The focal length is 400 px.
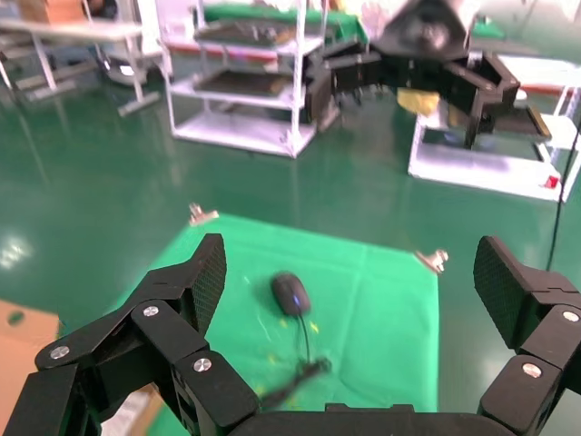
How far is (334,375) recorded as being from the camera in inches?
23.72

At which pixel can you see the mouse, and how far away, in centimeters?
(290, 293), 70.2 centimeters

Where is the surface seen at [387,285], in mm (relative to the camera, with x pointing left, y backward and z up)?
(-188, -750, -131)

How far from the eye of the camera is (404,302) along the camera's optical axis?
2.354 feet

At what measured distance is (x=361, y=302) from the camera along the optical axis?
71.7cm

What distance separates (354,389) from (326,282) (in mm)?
219

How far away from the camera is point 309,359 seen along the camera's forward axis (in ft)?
2.052

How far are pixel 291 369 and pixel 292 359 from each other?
0.017 m

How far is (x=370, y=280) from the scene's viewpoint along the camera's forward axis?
29.99 inches

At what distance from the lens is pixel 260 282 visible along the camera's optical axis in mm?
759

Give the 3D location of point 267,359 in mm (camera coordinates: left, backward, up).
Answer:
(35, -627, -223)

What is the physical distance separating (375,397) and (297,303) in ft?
0.662

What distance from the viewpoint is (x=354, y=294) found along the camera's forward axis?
73.3 cm

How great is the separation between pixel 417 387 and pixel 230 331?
313 mm

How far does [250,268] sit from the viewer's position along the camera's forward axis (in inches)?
31.05
